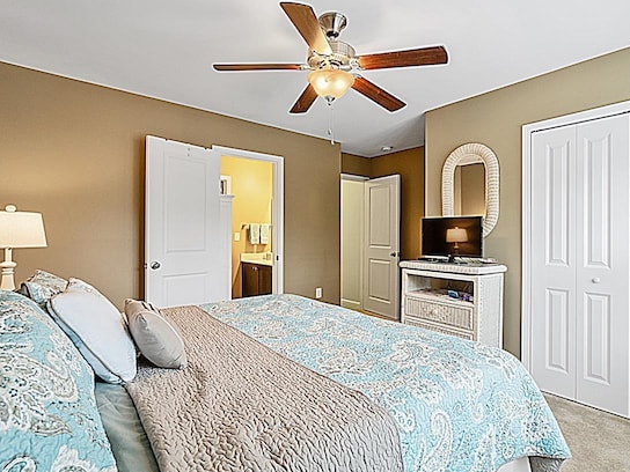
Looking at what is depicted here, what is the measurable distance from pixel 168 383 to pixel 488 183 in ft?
10.2

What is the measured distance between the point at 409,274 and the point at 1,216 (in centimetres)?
314

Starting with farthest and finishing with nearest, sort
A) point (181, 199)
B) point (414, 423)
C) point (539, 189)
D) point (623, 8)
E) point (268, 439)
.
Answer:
point (181, 199), point (539, 189), point (623, 8), point (414, 423), point (268, 439)

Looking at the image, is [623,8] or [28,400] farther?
[623,8]

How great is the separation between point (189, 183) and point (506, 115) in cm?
302

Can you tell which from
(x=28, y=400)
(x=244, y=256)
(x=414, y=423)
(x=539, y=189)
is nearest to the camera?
(x=28, y=400)

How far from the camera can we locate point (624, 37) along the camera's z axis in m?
2.40

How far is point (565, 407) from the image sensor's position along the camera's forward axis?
266 cm

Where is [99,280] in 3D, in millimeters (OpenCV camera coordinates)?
(-1906, 395, 3434)

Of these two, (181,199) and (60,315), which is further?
(181,199)

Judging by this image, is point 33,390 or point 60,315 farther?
point 60,315

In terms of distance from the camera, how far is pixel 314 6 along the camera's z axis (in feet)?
7.04

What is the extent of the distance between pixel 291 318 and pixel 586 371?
90.0 inches

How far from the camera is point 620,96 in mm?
2564

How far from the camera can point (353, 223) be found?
6.61m

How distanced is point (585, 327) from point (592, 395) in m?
0.48

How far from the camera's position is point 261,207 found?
619cm

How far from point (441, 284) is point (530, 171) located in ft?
4.41

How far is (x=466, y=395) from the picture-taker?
1.26m

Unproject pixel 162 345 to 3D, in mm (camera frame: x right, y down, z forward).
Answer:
(-537, 388, 1361)

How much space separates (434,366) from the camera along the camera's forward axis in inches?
53.1

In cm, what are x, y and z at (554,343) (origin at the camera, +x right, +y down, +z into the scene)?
(190, 85, 290)

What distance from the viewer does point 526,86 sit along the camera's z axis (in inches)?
121
